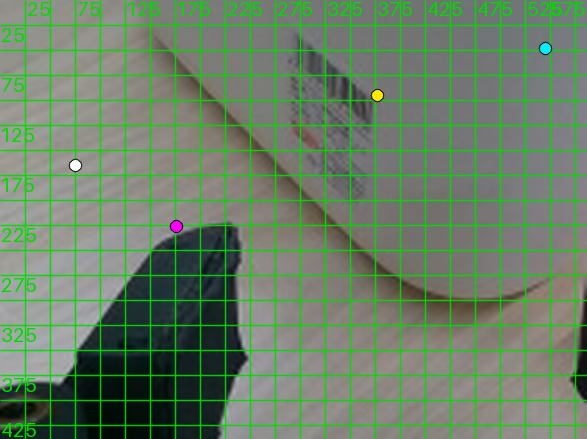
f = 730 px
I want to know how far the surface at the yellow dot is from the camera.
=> Approximately 13.7 centimetres
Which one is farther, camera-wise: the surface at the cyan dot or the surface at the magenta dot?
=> The surface at the magenta dot
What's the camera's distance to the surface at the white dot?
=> Approximately 21.4 centimetres
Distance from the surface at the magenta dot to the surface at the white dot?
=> Approximately 3.7 centimetres
